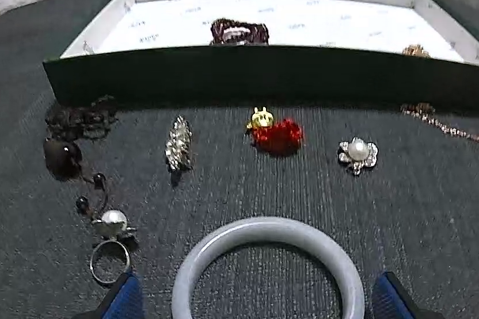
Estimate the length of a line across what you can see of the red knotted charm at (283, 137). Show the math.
True size ≈ 2.5 cm
Endpoints: (254, 144), (302, 133)
Size in pixels = sqrt((302 - 254)^2 + (144 - 133)^2) = 49 px
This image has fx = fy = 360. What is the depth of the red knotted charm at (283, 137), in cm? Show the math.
Depth = focal length * true size / size in pixels = 360 * 2.5 / 49 = 18.4 cm
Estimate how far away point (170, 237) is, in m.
0.145
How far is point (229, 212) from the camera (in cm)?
15.5
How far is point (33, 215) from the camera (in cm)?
14.9
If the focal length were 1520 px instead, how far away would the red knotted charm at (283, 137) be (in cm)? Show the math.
Depth = focal length * true size / size in pixels = 1520 * 2.5 / 49 = 77.6 cm
